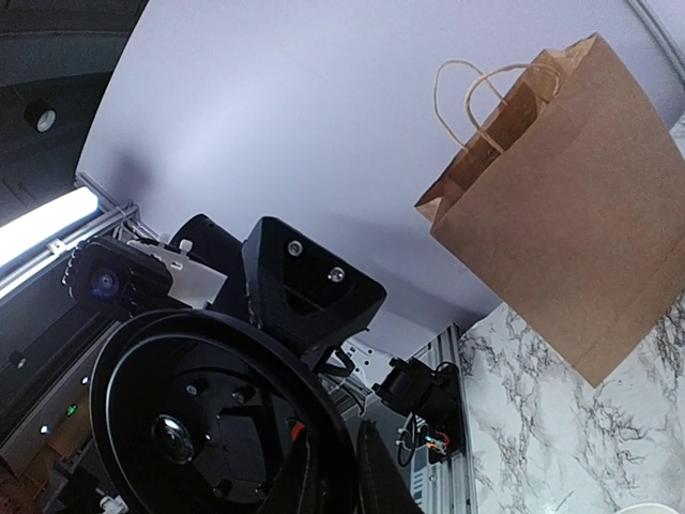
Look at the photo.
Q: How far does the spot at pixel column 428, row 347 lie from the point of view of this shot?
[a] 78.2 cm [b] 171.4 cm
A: a
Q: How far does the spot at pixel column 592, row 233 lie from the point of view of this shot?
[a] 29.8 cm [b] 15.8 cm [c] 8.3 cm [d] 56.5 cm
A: a
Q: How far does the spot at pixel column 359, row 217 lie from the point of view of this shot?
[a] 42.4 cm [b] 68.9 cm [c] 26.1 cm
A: b
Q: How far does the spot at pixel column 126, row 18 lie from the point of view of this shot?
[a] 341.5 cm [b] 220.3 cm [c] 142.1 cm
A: b
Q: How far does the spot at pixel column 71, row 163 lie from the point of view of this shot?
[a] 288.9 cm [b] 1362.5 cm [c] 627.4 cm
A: a
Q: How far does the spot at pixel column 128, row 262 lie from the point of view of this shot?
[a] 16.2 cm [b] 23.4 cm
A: a
